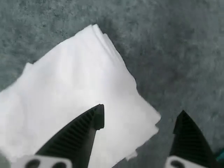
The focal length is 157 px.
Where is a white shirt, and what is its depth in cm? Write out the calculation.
Position in the image: (80, 87)
Endpoints: (7, 158), (131, 75)
Apparent span = sqrt((131 - 7)**2 + (158 - 75)**2) = 149 px
Real span ~ 18.4 cm
Depth = focal length * real span / apparent span = 157 * 18.4 / 149 = 19.4 cm
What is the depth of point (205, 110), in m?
0.215
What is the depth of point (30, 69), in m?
0.184
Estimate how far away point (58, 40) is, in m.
0.185
